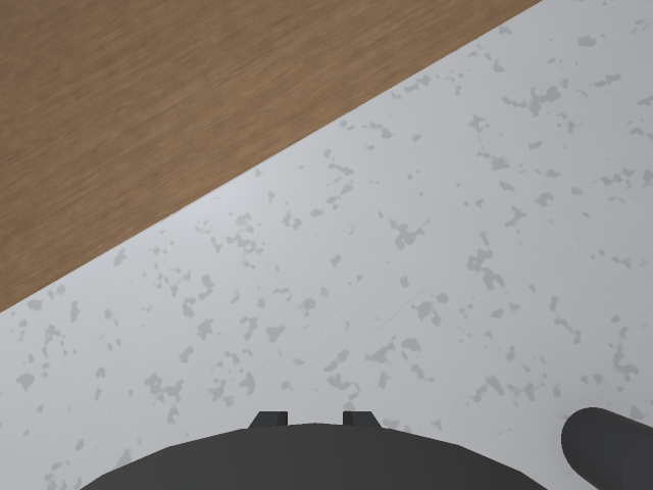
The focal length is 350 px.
[request] Find the distance between the cap at pixel 609,449 and the camera. Answer in a sentence.
[reply] From where the picture was taken, the cap at pixel 609,449 is about 10.0 cm away.
[request] Looking at this photo, is point 49,223 farther from the camera than point 312,392? Yes or no?
[reply] Yes
[request] depth of point 309,152
Answer in a sentence.
[reply] The camera depth at point 309,152 is 15.8 cm.
[request] How much is the distance from the cap at pixel 609,449 to point 273,46? Answer in a sentence.
[reply] The direct distance between the cap at pixel 609,449 and point 273,46 works out to 138.5 cm.
[request] Work out whether point 14,181 or point 495,218 is the more distant one. Answer in a sentence.
[reply] Comparing how far point 14,181 and point 495,218 are from the camera, the farther is point 14,181.
[request] What distance is point 35,65 from the camera at? Answer in a sentence.
[reply] The picture puts point 35,65 at a depth of 133.6 cm.
[request] What's the range from the camera to point 273,46? Answer in a sentence.
[reply] Judging by eye, point 273,46 is 122.4 cm from the camera.
[request] How far is point 312,392 to point 49,223? Answer in a sentence.
[reply] Taking depth into account, point 312,392 and point 49,223 are 141.5 cm apart.
